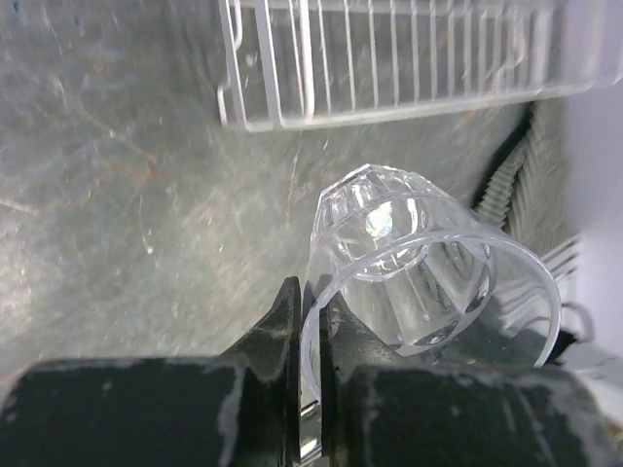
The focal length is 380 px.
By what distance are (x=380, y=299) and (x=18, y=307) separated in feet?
0.89

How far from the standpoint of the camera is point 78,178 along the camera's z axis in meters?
0.28

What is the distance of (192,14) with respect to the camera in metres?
0.29

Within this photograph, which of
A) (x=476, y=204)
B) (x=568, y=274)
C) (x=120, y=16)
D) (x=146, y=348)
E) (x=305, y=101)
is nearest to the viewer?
(x=120, y=16)

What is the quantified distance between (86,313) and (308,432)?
288 millimetres

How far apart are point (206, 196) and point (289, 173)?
8.3 centimetres

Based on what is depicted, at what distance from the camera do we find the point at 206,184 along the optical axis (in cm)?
32.6

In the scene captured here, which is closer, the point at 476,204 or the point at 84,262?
the point at 84,262

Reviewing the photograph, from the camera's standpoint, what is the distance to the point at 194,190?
321mm

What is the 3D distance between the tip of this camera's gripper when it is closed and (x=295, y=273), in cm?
24.7

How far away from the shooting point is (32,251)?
0.27 metres

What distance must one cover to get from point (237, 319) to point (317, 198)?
0.473ft

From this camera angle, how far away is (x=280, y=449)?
0.07m

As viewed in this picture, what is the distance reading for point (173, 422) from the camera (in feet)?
0.10

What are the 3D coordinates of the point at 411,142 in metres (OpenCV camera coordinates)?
(0.109, -0.106, 0.443)

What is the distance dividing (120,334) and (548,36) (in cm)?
62.7

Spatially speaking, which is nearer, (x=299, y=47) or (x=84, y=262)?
(x=84, y=262)

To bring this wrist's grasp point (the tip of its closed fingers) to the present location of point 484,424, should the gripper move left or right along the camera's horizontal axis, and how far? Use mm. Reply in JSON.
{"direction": "right", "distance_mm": 16}

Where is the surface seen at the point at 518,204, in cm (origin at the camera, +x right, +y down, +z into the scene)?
(27.3, -3.8, 51.3)

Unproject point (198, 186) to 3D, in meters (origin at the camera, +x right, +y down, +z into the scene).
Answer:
(-0.102, -0.040, 0.322)

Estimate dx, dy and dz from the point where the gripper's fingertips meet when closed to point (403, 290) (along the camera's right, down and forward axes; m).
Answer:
(0.037, 0.004, 0.005)

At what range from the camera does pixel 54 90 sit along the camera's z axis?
0.26 metres

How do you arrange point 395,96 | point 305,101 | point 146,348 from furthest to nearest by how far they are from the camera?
point 395,96 > point 305,101 > point 146,348

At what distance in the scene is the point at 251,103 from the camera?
1.090 feet

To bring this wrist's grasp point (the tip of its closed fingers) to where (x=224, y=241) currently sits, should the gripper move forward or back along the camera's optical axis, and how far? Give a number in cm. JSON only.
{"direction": "forward", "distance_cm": 19.6}

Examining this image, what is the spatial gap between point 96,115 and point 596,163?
29.06 inches
